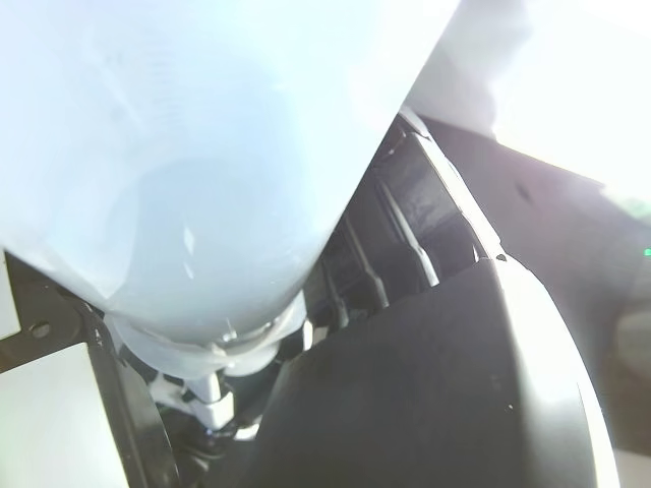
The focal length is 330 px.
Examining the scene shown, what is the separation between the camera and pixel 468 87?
0.387 meters

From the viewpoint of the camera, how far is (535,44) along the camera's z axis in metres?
0.329

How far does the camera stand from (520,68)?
0.349 m

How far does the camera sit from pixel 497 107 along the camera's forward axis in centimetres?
38.6

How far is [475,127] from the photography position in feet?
1.362

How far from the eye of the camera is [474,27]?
0.342 metres
